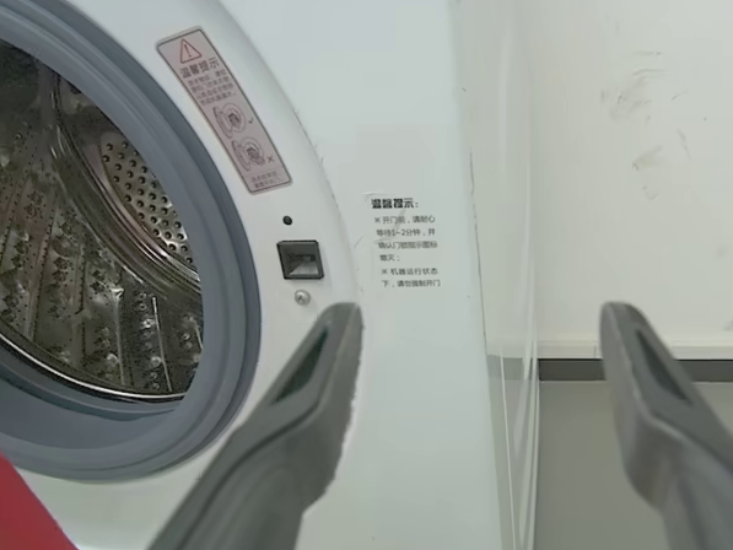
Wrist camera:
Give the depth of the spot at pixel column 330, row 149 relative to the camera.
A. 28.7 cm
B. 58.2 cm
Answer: A
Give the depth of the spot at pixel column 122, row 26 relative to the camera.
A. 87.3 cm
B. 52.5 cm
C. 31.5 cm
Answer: C
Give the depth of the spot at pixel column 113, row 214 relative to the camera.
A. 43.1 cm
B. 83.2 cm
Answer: B
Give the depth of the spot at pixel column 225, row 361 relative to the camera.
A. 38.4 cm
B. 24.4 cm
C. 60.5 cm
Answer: A
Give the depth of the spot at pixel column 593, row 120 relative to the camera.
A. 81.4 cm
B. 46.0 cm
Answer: A
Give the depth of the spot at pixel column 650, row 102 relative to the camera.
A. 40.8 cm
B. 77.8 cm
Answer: B
